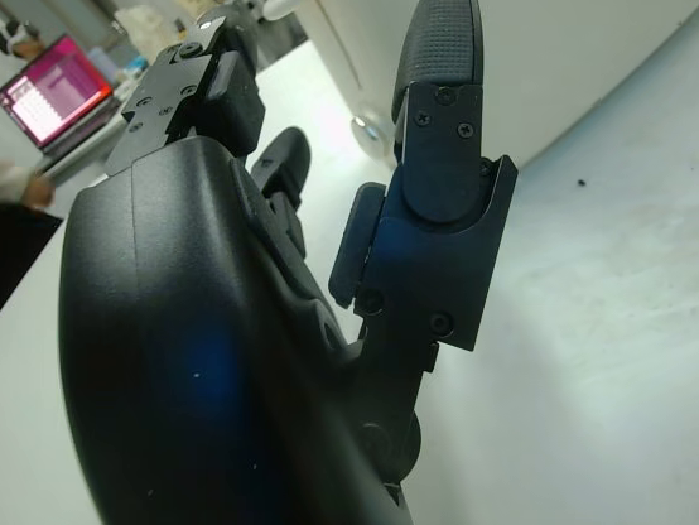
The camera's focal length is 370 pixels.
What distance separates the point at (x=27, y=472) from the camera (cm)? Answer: The camera is 24.6 cm from the point at (x=27, y=472).
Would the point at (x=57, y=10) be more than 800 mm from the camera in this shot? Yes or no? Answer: yes
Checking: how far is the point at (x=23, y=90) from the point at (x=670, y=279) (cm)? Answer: Close to 116.2 cm.
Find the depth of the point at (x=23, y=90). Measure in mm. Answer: It's about 812 mm away.
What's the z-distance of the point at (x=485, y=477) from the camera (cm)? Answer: Around 11.8 cm.
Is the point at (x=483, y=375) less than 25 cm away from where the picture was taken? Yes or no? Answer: yes
